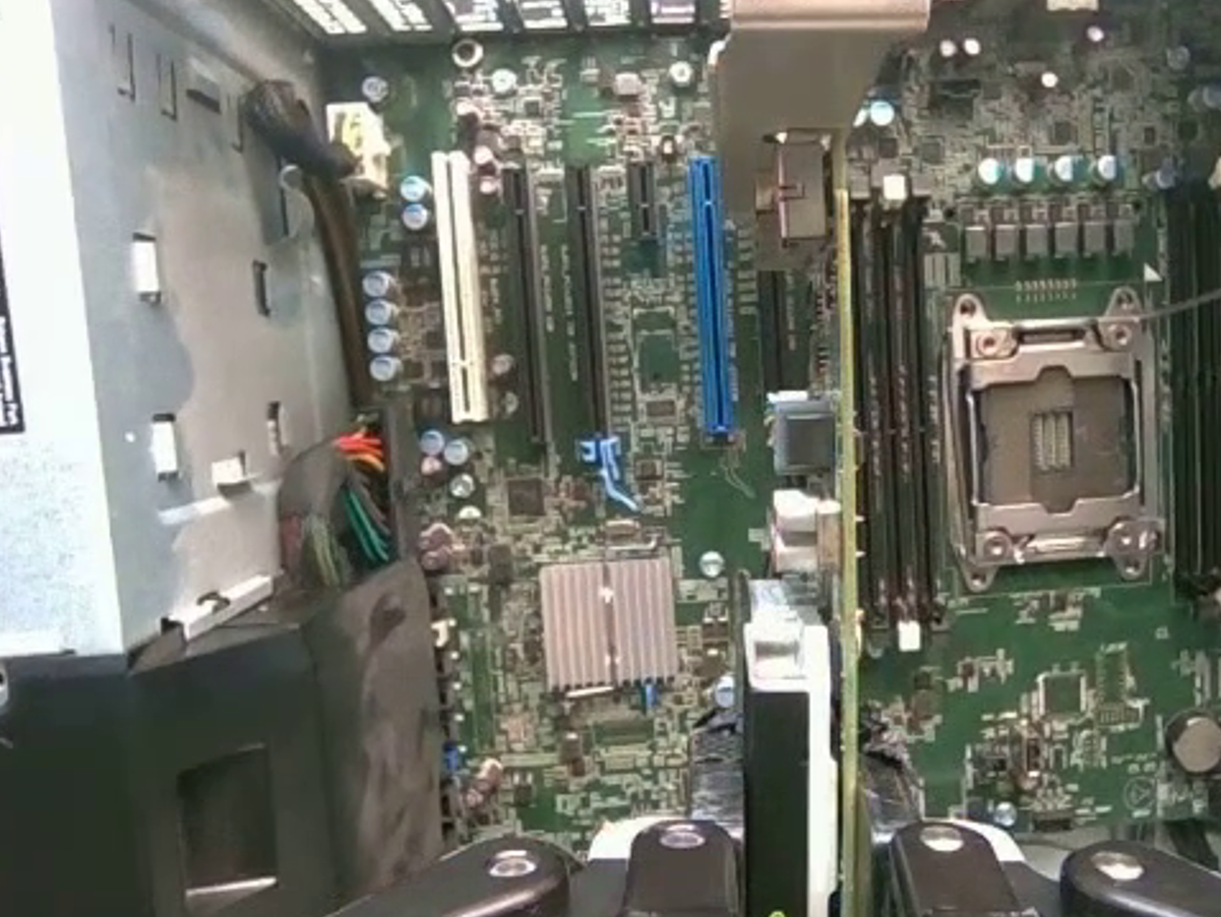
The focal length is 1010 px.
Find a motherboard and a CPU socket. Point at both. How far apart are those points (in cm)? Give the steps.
Motherboard: pixel (586, 341), depth ≈ 33.7 cm
CPU socket: pixel (1051, 397), depth ≈ 34.8 cm
Gap in the image plane ≈ 16.0 cm
Depth gap = 34.8 - 33.7 = 1.1 cm
Straight-line distance = √(gap in the image plane² + depth gap²) = √(16.0² + 1.1²) = 16.0 cm
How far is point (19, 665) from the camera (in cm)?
19.1
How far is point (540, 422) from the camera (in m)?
0.34
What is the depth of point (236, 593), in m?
0.24
